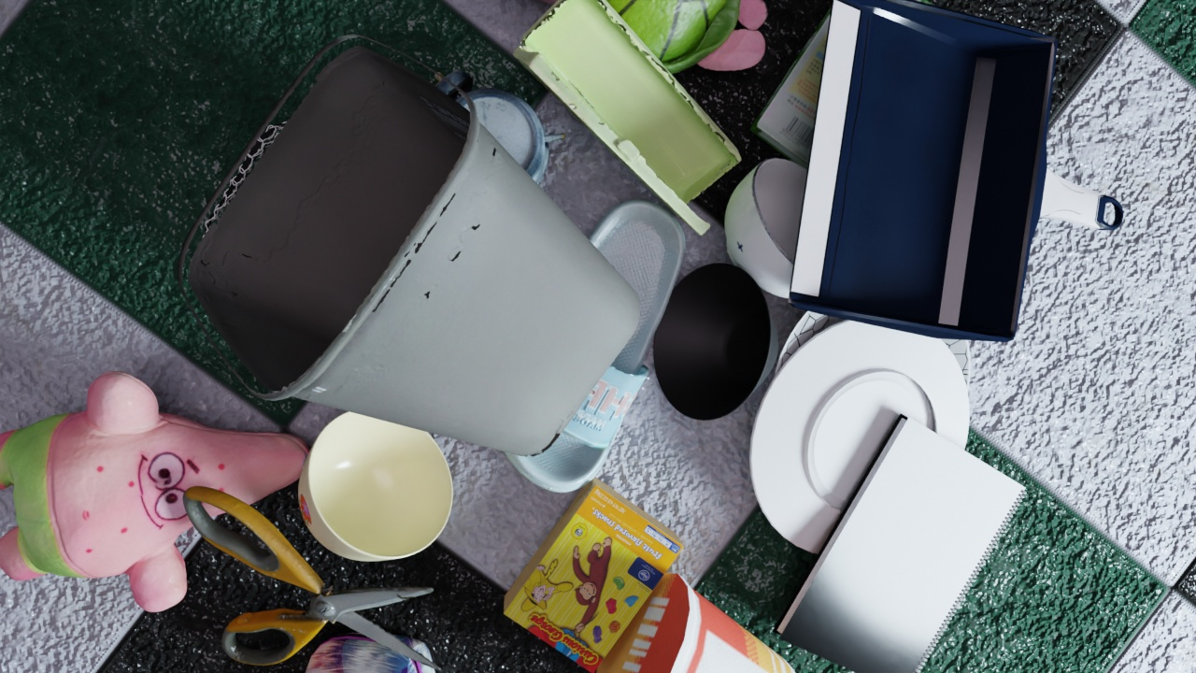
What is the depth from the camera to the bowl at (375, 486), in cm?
66.4
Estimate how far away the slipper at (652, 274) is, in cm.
67.9
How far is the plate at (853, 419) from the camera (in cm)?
70.2
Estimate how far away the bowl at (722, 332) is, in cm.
68.6
